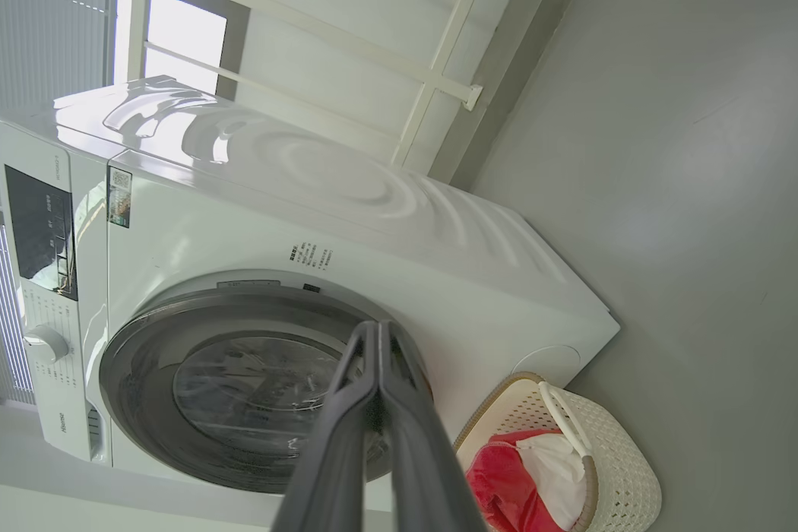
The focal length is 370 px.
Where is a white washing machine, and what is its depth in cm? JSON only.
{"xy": [219, 237], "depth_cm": 41.8}
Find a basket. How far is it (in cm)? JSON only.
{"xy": [527, 406], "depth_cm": 54.7}
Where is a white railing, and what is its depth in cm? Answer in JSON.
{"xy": [429, 74], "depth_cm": 105.6}
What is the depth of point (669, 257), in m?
0.483
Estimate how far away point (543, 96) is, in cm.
93.4
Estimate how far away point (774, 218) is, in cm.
37.1
